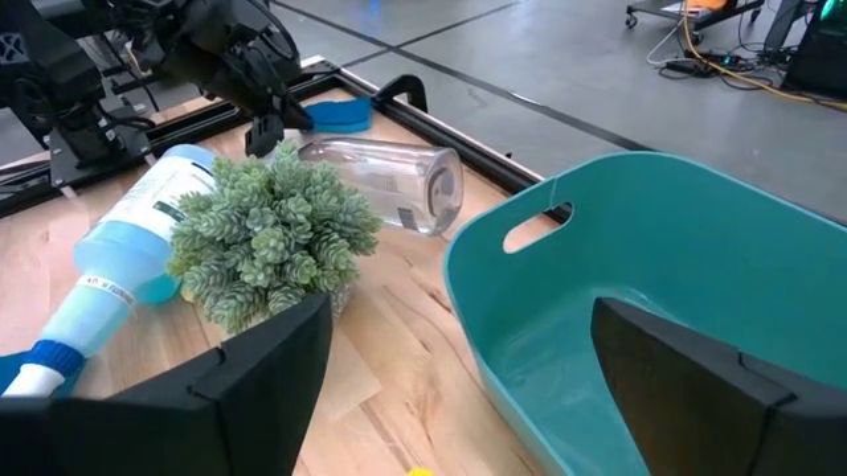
<question>I'm aiming for the printed label seen at (93, 282): left or right from here?</question>
<answer>Left</answer>
<question>Going 40 cm along the direction the fingers point: short of the printed label seen at (93, 282) still? (yes/no)</question>
<answer>No</answer>
